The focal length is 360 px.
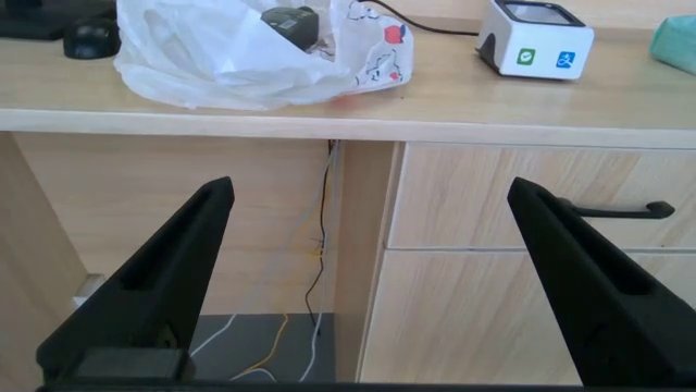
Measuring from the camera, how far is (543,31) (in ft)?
1.248

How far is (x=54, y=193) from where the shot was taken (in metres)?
0.833

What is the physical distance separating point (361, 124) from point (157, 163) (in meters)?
0.665

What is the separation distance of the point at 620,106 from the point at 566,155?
3.61 inches

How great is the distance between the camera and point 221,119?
0.278 metres

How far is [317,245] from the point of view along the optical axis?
0.963 meters

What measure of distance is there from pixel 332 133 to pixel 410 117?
0.072 metres

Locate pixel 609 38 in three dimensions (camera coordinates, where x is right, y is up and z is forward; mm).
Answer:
(430, 268, 562)

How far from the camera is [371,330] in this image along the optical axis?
0.505 metres

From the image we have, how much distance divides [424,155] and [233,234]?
2.373 ft

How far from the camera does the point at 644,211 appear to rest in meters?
0.363

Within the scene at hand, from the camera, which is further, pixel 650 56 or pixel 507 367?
pixel 507 367

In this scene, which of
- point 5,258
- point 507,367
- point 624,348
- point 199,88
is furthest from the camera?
point 5,258

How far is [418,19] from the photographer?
2.035 ft

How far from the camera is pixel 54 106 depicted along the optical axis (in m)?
0.274

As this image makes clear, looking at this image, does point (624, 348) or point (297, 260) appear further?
point (297, 260)

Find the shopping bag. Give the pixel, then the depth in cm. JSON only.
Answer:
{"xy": [239, 54], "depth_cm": 22.6}

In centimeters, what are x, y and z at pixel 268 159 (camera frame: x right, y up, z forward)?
(-17.5, 9.8, 79.5)
